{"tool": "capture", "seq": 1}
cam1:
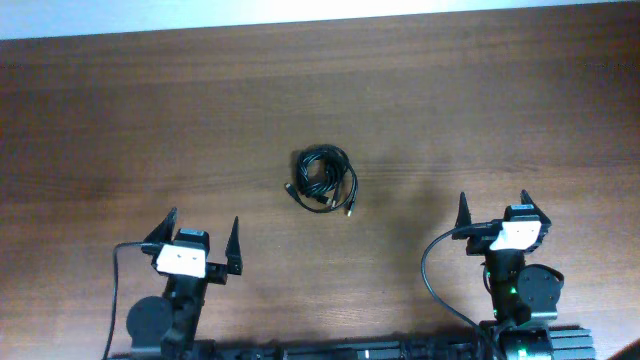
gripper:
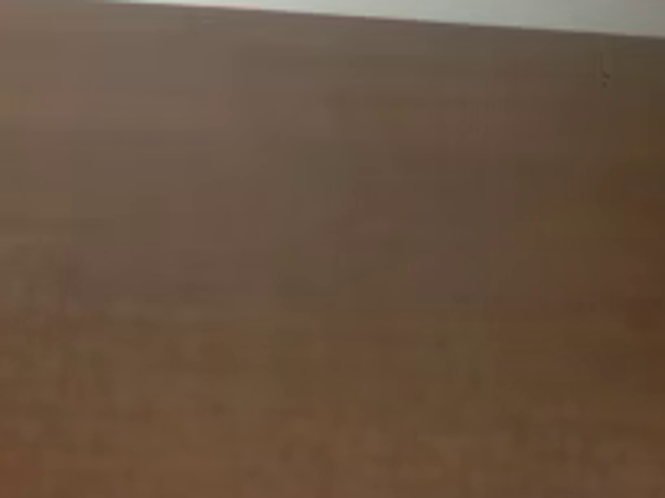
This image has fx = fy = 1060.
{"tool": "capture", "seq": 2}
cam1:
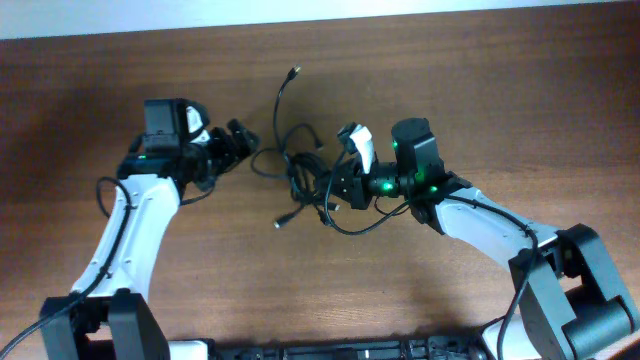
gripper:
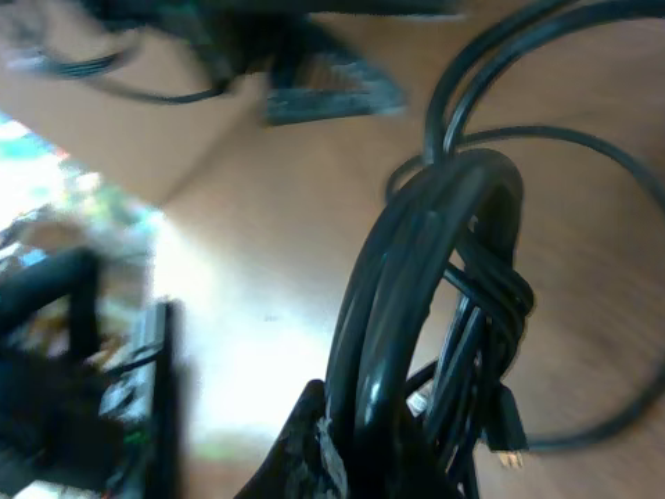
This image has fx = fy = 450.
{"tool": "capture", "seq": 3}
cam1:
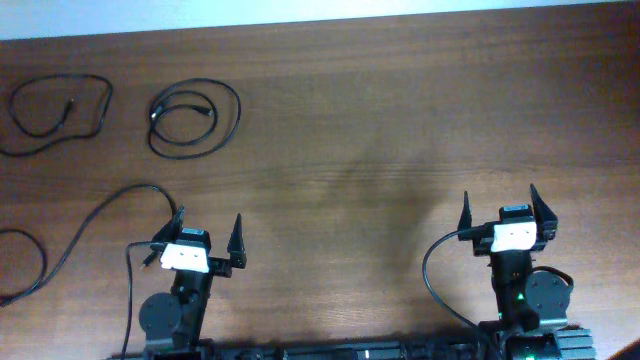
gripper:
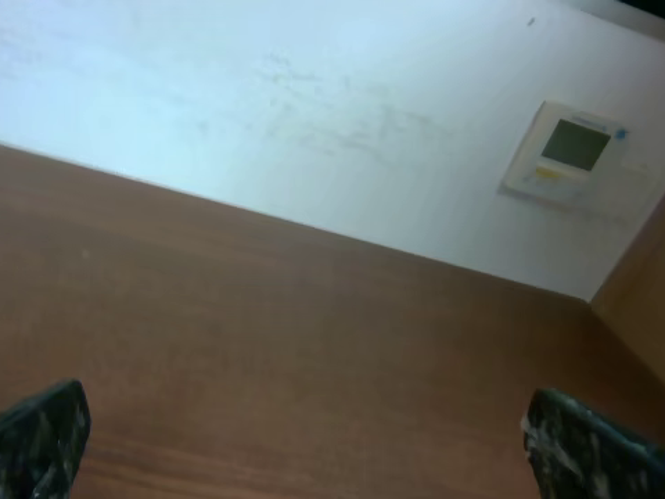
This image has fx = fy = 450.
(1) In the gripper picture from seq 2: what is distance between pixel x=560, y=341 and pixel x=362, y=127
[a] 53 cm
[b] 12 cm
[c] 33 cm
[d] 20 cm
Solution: [c] 33 cm
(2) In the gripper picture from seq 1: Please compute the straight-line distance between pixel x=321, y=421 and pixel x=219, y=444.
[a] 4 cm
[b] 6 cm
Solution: [a] 4 cm
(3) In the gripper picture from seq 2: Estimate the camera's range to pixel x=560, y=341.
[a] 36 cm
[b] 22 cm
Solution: [b] 22 cm
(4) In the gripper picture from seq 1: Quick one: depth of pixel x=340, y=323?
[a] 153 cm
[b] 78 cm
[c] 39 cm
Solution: [c] 39 cm
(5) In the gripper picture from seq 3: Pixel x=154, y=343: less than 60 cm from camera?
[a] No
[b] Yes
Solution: [b] Yes
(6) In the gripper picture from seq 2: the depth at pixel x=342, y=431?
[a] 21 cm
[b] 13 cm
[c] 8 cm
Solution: [c] 8 cm
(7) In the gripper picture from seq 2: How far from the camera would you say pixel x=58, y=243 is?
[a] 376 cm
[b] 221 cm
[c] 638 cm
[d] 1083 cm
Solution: [b] 221 cm
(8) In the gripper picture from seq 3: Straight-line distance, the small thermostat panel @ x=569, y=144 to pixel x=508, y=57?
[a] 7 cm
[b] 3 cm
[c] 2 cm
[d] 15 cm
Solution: [d] 15 cm
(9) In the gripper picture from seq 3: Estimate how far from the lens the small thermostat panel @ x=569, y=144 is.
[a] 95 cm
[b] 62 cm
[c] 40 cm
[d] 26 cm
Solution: [b] 62 cm
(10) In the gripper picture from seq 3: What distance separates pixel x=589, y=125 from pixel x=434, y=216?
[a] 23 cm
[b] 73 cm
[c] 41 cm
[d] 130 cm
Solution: [a] 23 cm
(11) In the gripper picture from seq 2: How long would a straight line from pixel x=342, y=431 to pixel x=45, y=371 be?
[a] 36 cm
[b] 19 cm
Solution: [a] 36 cm
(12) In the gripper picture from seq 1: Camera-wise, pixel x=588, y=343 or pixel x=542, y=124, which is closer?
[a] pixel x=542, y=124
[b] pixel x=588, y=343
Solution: [b] pixel x=588, y=343
